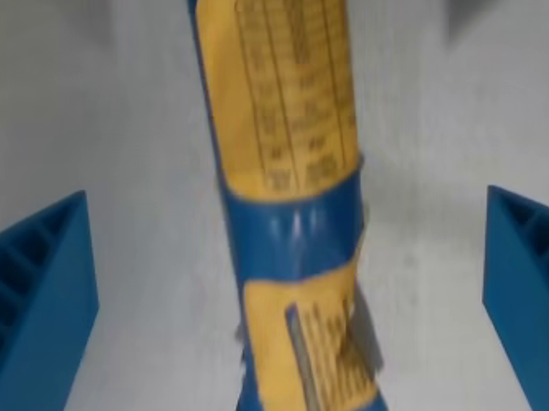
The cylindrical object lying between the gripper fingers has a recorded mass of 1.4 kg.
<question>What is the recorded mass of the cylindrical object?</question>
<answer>1.4 kg</answer>
<question>Is the point at (x=287, y=374) less than 7 inches out from the lens?</question>
<answer>no</answer>
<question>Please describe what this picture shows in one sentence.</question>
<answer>A blue and yellow cylindrical object with printed markings lies on a pale grey surface, with a blue gripper finger visible at each side of the view.</answer>
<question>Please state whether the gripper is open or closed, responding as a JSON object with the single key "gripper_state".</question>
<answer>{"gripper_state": "open"}</answer>
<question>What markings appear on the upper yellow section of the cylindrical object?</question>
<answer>Dark lines and blurred printed text</answer>
